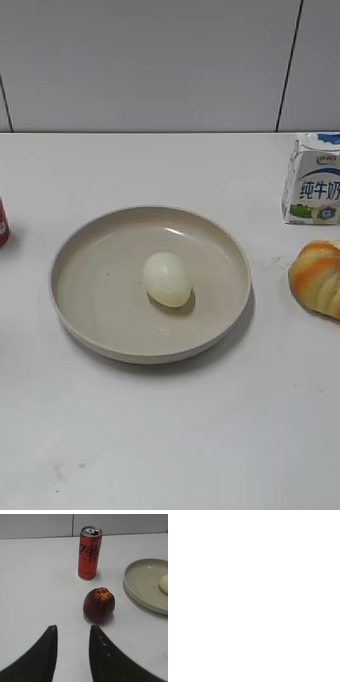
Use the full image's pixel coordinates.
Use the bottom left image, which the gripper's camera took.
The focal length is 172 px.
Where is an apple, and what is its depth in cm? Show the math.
Location: (99, 605)
Endpoints: (86, 617), (111, 593)
Apparent size = sqrt((111 - 86)^2 + (617 - 593)^2) = 35 px
Actual size ≈ 7.3 cm
Depth = focal length * actual size / apparent size = 172 * 7.3 / 35 = 35.9 cm
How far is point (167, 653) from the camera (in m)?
0.327
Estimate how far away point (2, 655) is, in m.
0.334
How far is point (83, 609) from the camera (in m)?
0.370
